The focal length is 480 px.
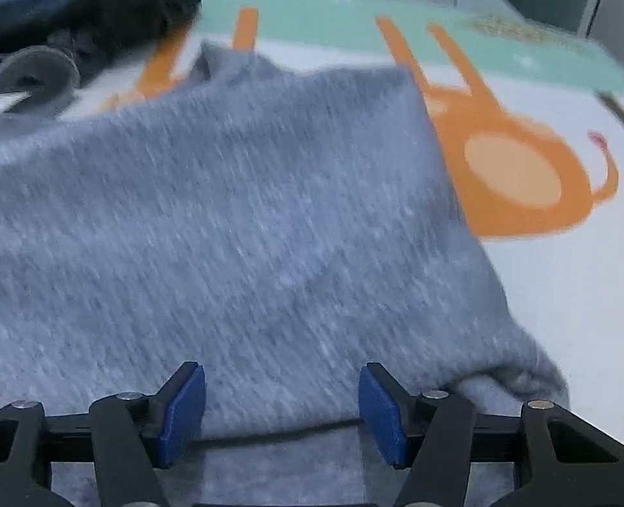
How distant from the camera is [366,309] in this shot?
18.3 cm

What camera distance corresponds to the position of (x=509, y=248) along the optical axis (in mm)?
260

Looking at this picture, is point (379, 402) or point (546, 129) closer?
point (379, 402)

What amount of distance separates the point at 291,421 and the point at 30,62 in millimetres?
316

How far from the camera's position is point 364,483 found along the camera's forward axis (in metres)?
0.162

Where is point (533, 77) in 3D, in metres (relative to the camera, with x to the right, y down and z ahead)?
(0.239, -0.187, 0.460)

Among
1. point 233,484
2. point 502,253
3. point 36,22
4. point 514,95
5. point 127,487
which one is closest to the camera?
point 127,487

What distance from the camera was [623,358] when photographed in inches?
8.41

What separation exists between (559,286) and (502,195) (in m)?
0.074

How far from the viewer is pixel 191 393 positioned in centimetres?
11.2

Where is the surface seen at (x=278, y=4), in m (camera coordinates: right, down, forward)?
(-0.037, -0.295, 0.526)

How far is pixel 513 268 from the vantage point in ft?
0.816

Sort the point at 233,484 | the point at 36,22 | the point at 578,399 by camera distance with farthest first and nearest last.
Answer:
the point at 36,22, the point at 578,399, the point at 233,484

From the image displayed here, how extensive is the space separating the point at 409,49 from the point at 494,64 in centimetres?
9.5

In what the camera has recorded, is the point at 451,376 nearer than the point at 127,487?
No

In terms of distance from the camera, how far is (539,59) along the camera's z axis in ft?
1.662

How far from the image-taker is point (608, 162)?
34.7cm

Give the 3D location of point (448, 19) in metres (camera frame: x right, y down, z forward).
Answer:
(0.175, -0.295, 0.551)

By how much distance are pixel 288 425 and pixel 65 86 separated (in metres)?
0.305

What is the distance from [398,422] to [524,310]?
16.4cm

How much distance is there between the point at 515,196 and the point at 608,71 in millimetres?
411

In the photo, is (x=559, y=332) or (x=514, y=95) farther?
(x=514, y=95)

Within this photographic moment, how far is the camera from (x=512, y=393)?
6.81 inches
